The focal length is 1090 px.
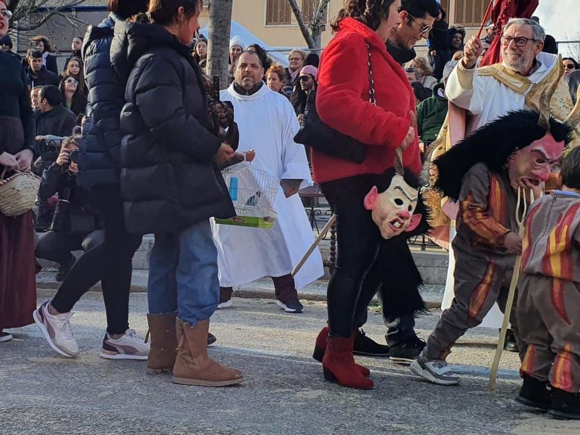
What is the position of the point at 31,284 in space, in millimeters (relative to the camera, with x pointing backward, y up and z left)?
(-6473, -407, 1555)

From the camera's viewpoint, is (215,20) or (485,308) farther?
(215,20)

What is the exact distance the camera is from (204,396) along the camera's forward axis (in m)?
5.24

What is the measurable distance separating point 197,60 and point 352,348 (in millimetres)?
1730

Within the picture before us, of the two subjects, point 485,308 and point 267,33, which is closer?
point 485,308

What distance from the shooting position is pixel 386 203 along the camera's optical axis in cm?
541

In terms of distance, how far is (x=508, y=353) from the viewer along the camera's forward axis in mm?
6784

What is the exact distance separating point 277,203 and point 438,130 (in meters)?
1.61

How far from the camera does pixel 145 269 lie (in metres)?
10.7

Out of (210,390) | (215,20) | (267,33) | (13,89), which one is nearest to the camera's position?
(210,390)

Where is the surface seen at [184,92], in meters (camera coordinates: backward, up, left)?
(-5.43, 0.63, 0.53)

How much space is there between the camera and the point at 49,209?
9136 millimetres

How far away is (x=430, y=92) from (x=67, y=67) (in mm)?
4812

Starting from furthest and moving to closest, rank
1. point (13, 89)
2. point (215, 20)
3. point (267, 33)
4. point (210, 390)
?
point (267, 33)
point (215, 20)
point (13, 89)
point (210, 390)

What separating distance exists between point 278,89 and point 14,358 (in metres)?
4.86

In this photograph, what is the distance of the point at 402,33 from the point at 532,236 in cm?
134

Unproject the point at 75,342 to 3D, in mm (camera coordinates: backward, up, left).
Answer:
(-6248, -724, 1242)

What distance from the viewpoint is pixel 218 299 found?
222 inches

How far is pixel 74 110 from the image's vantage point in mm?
14185

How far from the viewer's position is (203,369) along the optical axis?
548 centimetres

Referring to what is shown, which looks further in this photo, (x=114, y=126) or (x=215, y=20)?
(x=215, y=20)

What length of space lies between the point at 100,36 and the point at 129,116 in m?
0.81

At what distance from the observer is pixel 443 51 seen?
9.14m
